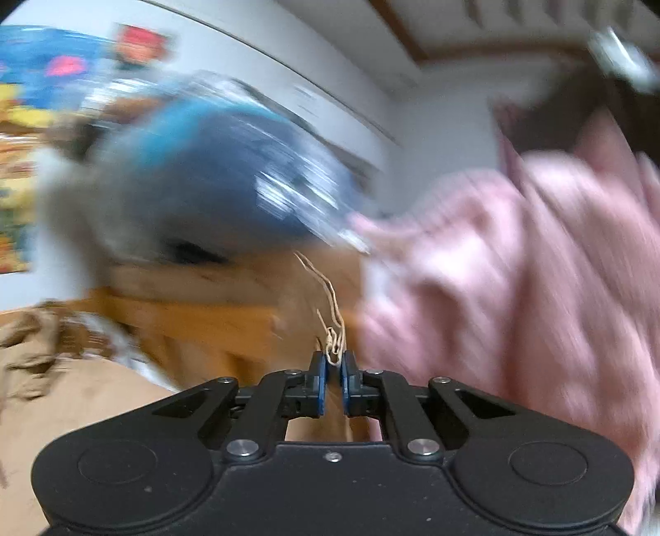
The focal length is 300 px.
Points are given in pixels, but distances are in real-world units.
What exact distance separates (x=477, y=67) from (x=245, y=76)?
1989mm

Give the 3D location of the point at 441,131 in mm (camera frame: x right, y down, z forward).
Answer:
(876, -1233, 2146)

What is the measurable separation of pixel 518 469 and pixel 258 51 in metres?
1.623

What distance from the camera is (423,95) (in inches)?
85.81

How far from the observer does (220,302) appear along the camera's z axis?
1.193 feet

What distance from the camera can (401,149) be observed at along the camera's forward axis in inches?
91.90

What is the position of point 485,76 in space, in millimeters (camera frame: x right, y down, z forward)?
(1247, -1706, 1863)

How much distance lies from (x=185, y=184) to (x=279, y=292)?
0.170 meters

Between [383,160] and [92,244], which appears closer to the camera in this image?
[92,244]

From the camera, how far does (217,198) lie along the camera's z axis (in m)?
0.302

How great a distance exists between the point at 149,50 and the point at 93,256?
0.732 metres

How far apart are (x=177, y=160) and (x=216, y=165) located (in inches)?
2.82

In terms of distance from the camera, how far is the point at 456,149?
2.098 m

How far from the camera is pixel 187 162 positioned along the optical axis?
1.031 feet

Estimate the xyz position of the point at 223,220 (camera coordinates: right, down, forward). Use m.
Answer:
(-0.117, -0.069, 0.311)

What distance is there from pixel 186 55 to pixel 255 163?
3.383ft

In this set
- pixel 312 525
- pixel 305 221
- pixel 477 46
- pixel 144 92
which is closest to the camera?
pixel 312 525

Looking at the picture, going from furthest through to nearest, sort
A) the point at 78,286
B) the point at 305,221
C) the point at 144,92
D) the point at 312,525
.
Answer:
the point at 78,286 → the point at 144,92 → the point at 305,221 → the point at 312,525

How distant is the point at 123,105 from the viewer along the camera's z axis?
415 millimetres

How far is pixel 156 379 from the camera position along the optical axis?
0.388 m

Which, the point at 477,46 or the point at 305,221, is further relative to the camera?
the point at 477,46

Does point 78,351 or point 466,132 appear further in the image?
point 466,132

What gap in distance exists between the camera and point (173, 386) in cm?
37.5
